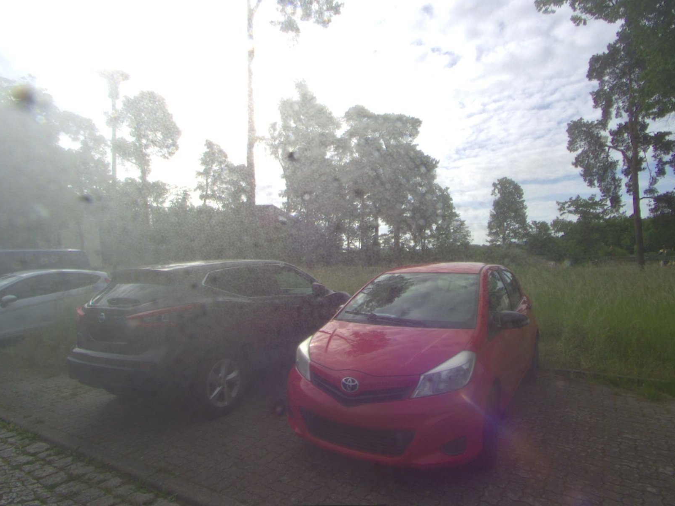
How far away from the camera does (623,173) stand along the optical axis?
129 feet

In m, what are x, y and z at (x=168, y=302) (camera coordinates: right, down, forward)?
(-1.60, 0.45, 3.91)

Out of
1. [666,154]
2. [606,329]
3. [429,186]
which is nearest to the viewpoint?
[606,329]

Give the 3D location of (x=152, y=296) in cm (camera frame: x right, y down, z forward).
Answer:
(-180, 40, 403)

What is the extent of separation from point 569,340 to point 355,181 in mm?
48726

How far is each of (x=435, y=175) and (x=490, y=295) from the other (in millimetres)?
45324

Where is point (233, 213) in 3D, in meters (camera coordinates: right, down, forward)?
(-16.48, -6.03, 65.86)

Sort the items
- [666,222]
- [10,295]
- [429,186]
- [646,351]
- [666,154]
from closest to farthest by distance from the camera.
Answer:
[646,351] < [10,295] < [666,222] < [666,154] < [429,186]

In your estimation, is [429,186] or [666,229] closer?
[666,229]

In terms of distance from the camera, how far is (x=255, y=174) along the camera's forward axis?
69.1ft

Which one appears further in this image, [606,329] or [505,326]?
[606,329]

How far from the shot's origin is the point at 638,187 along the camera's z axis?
36085 mm

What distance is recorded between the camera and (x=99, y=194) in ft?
223

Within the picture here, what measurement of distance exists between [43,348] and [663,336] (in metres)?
9.45

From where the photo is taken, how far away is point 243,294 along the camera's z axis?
5398 millimetres

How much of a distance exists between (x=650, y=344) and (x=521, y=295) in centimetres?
208

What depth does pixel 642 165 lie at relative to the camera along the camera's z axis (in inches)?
1522

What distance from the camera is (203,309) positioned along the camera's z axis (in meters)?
4.09

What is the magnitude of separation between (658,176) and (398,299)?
4299 centimetres

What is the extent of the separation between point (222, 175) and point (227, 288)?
226 feet

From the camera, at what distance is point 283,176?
51.0 meters

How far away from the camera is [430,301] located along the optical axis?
5045mm

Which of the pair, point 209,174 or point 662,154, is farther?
point 209,174
